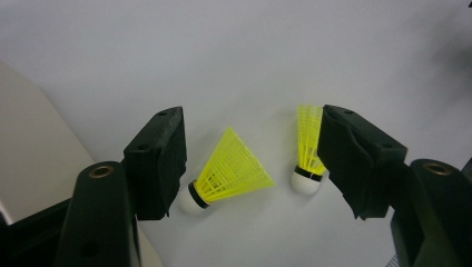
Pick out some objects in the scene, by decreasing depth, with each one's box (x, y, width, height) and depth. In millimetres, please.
- yellow shuttlecock: [292, 105, 34, 90], 223 mm
- yellow shuttlecock: [179, 128, 95, 86], 200 mm

